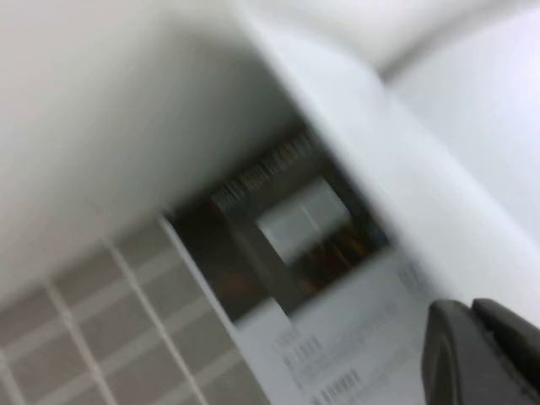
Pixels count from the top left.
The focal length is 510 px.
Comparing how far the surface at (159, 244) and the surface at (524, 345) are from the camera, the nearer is the surface at (524, 345).
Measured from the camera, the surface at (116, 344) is 362 millimeters away.
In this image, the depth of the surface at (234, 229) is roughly 393 millimeters.
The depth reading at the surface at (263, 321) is 360 millimeters.
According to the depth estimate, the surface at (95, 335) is 366 millimeters from the camera.
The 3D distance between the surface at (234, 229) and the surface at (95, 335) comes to 126 millimeters.
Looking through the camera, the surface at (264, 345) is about 353 millimeters away.
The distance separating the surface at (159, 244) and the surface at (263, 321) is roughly 102 millimeters.
